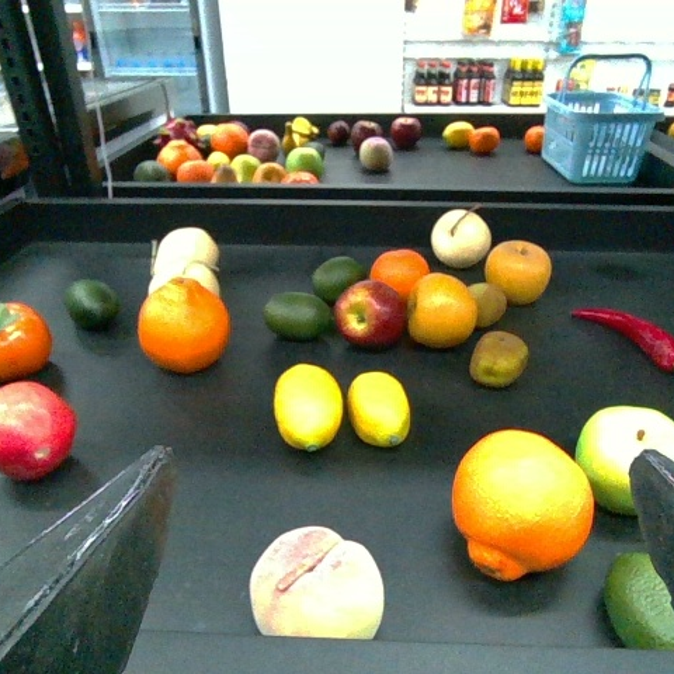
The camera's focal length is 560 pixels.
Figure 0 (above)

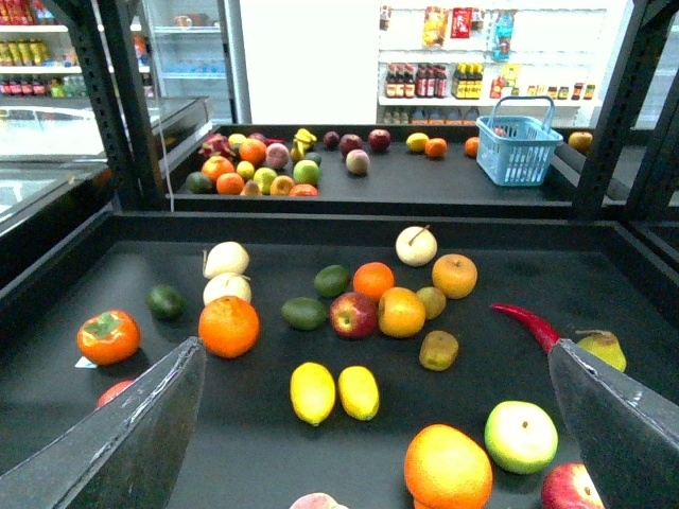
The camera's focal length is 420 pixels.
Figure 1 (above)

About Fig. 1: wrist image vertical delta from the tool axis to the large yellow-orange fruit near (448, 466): Down: 34 cm.
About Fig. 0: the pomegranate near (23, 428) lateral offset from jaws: Left: 28 cm.
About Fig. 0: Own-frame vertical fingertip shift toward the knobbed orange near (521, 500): Down.
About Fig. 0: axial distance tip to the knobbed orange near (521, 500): 19 cm.
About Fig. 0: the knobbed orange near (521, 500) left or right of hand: Right.
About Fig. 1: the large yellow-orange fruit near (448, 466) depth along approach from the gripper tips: 20 cm.
